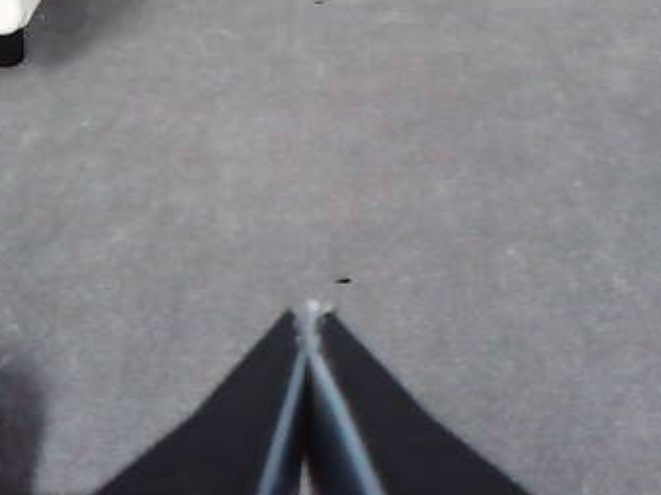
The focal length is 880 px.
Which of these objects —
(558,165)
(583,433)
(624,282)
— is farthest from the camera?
(558,165)

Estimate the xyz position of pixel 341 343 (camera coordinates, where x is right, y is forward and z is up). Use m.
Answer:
(0.001, 0.119, -0.013)

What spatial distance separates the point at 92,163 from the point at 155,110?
5.0 cm

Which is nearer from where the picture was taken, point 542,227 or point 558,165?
point 542,227

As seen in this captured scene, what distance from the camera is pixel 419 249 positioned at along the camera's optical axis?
1.127 feet

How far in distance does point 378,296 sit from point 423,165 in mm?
90

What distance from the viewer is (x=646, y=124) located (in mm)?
428

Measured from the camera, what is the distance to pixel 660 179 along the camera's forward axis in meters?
0.392

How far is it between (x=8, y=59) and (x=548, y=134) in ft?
0.873

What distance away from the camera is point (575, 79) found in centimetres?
46.1

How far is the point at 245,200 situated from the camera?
36.0 cm

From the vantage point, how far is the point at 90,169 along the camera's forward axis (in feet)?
1.210

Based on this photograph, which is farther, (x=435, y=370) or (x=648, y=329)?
(x=648, y=329)

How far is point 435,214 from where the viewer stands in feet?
1.185

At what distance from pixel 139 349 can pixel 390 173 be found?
0.464 ft

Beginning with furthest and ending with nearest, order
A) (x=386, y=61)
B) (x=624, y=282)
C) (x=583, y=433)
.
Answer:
(x=386, y=61) > (x=624, y=282) > (x=583, y=433)

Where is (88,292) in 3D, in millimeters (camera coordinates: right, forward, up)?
(-85, 312, -16)

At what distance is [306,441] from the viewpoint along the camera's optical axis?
0.120 m

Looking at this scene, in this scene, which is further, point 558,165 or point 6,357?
point 558,165

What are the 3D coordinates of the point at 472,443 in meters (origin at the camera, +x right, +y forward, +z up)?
(0.043, 0.274, -0.059)

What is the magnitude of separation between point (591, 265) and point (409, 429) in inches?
10.40

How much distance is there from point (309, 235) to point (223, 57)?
153mm

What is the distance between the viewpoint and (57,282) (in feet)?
1.031
